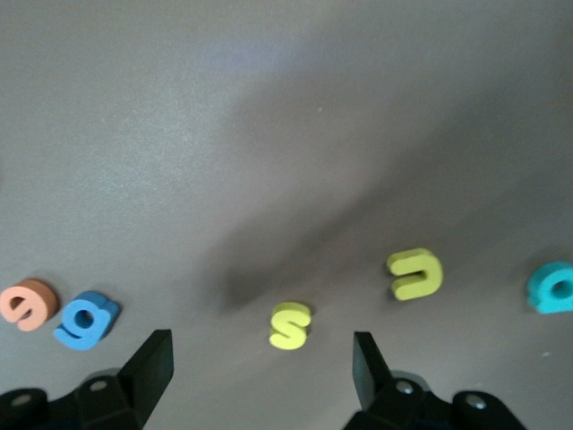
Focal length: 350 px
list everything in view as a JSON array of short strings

["orange letter", "blue letter", "yellow letter", "yellow letter", "teal letter", "black gripper fingers", "grey surface"]

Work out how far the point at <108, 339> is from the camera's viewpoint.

7.7 in

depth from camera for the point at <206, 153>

6.5 in

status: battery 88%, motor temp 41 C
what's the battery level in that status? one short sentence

The battery is at 88%.

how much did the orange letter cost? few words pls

Can't tell from a photo.

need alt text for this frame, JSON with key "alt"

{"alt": "Colorful toy letters scattered on a plain grey surface, with two black gripper fingers at the bottom edge."}

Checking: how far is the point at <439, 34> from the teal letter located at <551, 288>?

5.5 in

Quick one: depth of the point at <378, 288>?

7.2 in

